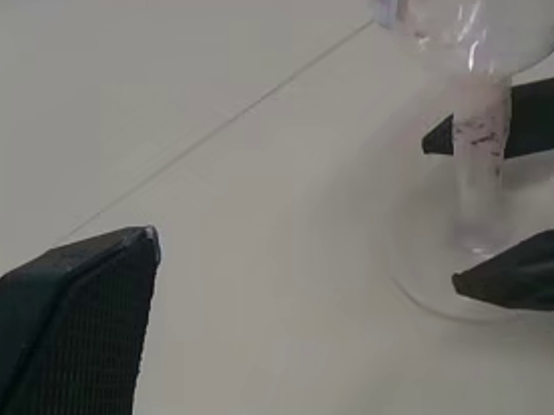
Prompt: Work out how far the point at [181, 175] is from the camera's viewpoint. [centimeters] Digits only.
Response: 34.0

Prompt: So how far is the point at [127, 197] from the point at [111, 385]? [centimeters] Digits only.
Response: 25.4

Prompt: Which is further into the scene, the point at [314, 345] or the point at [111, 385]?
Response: point at [314, 345]

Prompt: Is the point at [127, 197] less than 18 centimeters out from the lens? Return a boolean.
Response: false

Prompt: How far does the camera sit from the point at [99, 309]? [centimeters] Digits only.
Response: 8.4

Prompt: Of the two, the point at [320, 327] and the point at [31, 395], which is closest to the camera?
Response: point at [31, 395]

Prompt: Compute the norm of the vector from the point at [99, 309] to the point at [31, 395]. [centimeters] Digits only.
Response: 1.6

